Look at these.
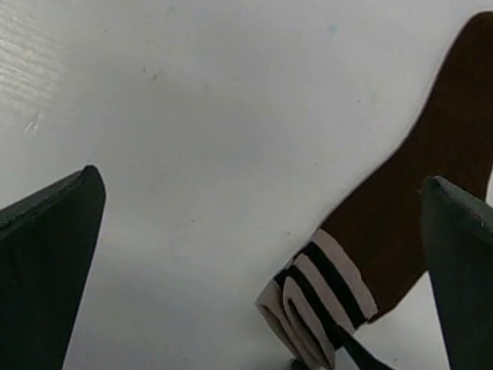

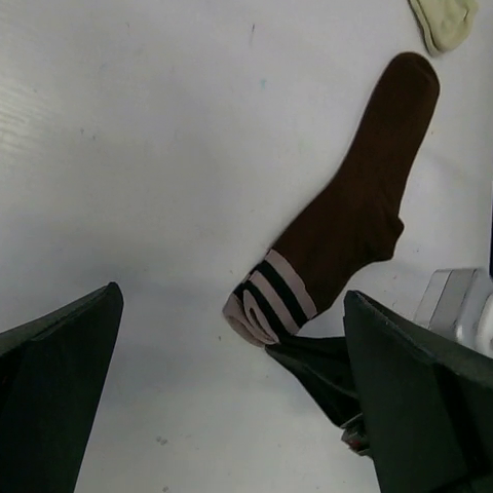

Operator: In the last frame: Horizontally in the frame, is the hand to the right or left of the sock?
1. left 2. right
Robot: 1.
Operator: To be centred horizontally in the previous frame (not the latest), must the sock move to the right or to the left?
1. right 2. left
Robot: 2.
